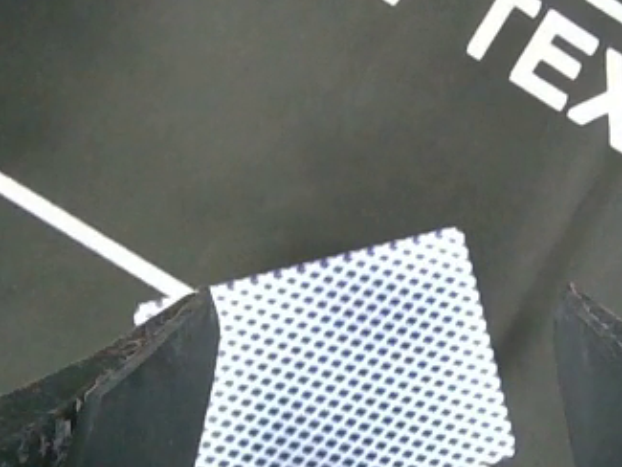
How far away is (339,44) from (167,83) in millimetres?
46

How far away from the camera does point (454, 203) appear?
0.650 ft

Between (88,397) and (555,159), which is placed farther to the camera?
(555,159)

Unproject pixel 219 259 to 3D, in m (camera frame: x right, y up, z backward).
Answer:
(-0.023, -0.007, -0.201)

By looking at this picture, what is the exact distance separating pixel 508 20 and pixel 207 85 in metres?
0.082

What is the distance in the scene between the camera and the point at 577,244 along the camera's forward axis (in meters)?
0.197

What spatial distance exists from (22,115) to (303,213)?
0.250ft

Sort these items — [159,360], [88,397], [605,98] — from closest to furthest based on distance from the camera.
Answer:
[88,397]
[159,360]
[605,98]

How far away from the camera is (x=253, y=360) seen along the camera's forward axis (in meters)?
0.201

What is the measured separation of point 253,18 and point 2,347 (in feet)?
0.349

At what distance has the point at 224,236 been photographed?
201 millimetres

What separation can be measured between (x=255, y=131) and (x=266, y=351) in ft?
0.189

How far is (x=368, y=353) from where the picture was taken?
19.9cm

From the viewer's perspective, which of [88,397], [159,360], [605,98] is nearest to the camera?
[88,397]

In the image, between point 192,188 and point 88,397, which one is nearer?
point 88,397

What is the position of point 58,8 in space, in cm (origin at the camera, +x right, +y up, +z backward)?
(-6.5, 5.8, -20.2)

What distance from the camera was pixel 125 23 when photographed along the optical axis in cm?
20.2

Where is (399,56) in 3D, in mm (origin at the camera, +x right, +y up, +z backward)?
(24, 47, -199)

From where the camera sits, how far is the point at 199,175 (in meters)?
0.201

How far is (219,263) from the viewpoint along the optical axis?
0.660ft

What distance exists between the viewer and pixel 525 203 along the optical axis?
0.647 ft

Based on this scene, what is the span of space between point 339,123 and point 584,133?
6.7cm

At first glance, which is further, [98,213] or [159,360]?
[98,213]
